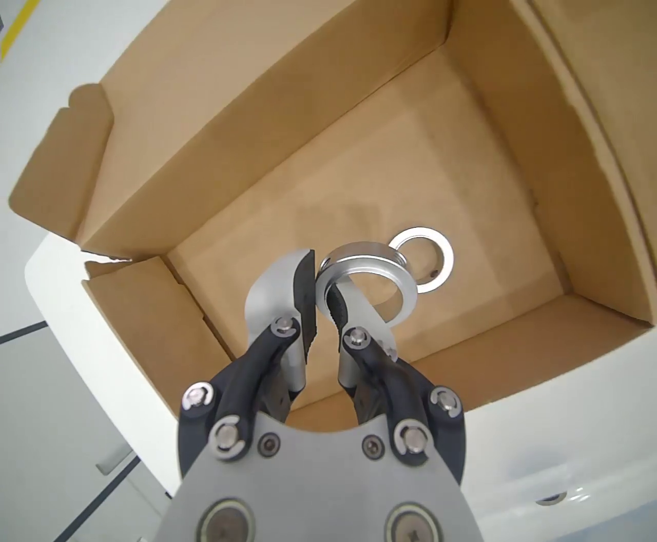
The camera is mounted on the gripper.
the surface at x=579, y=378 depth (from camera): 0.19 m
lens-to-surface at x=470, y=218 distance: 0.18 m
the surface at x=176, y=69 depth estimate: 0.21 m
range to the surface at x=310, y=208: 0.20 m
